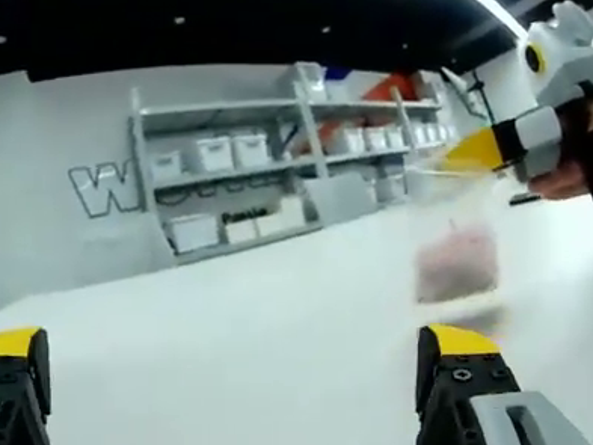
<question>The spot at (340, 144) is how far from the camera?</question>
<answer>about 3378 mm</answer>
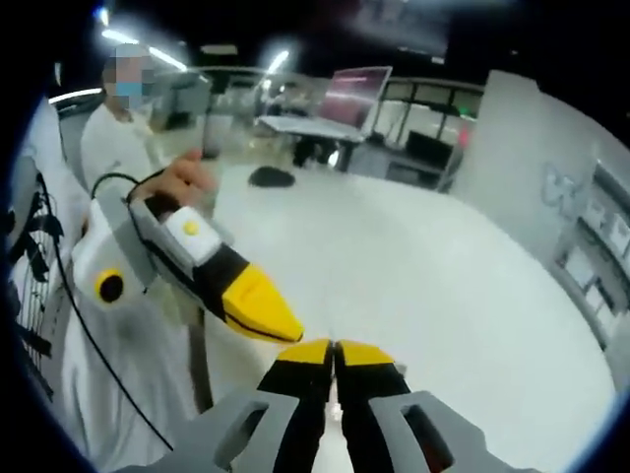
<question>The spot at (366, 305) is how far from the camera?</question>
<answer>about 225 mm</answer>
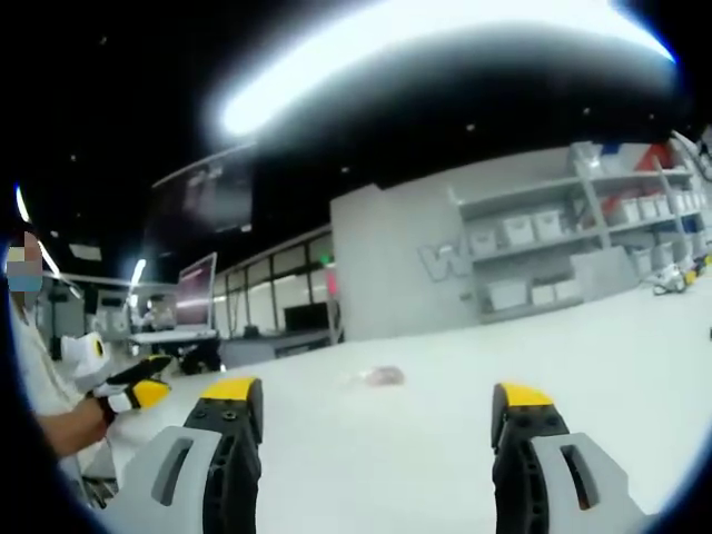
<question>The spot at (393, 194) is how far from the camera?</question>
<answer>about 3154 mm</answer>
